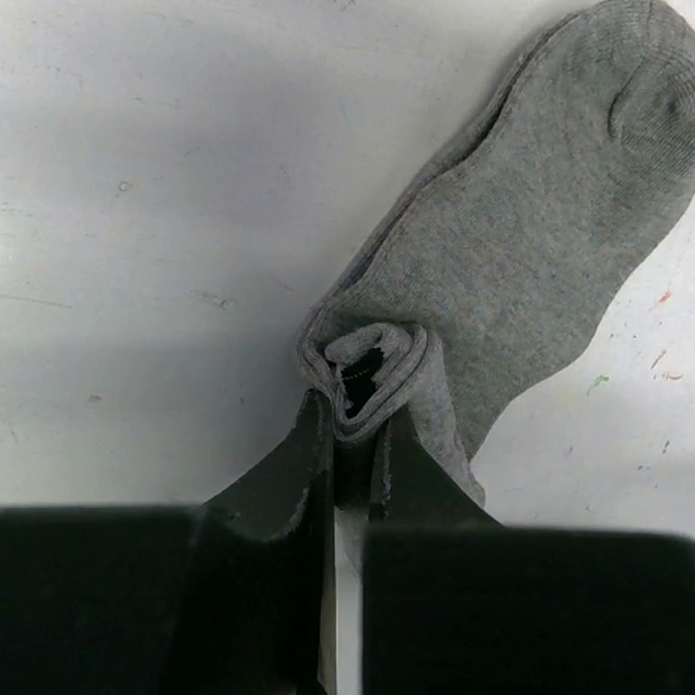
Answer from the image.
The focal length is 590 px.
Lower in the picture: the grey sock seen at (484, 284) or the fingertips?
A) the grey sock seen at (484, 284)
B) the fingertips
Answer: B
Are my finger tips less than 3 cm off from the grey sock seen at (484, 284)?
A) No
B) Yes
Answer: A
